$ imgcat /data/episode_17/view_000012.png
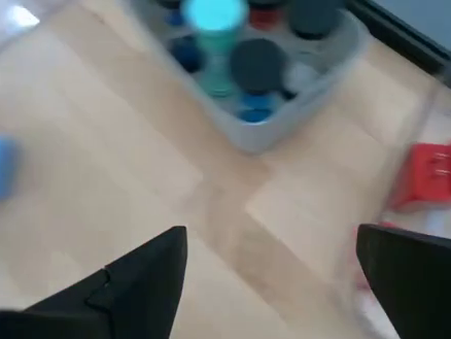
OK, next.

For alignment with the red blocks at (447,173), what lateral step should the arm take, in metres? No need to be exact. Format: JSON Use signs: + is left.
{"left_m": -0.15}
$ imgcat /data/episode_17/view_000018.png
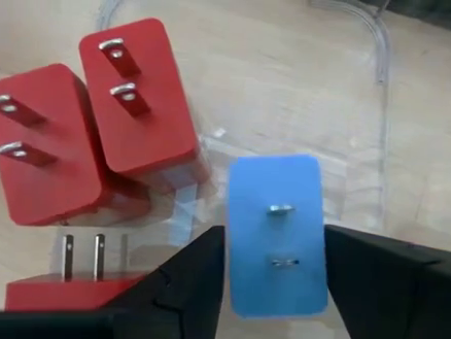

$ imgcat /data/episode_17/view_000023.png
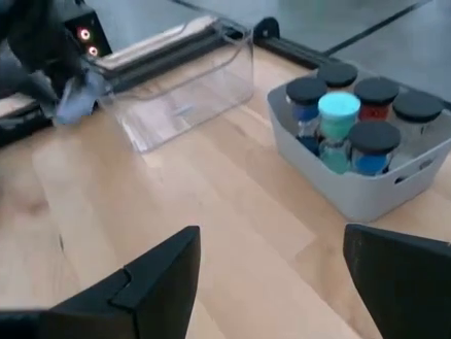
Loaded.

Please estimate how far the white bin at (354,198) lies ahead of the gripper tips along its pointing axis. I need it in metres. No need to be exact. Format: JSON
{"result_m": 0.22}
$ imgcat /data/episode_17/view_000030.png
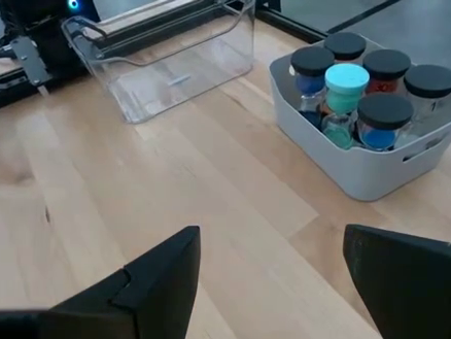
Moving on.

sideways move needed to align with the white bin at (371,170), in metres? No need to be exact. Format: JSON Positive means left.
{"left_m": -0.11}
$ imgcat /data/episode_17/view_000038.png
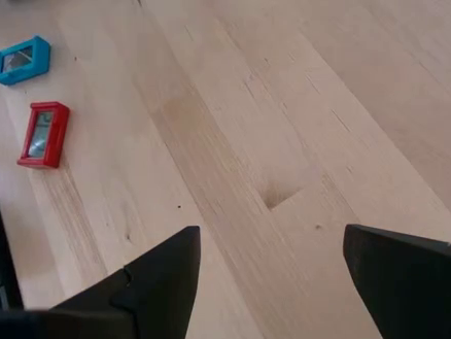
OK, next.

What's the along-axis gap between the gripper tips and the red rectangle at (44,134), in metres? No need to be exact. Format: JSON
{"result_m": 0.22}
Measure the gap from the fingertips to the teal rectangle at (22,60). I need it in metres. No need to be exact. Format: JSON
{"result_m": 0.38}
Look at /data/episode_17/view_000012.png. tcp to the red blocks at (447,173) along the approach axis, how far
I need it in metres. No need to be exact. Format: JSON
{"result_m": 0.15}
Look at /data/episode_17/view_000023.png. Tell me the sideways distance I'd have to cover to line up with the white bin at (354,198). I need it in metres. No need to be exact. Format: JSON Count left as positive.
{"left_m": -0.10}
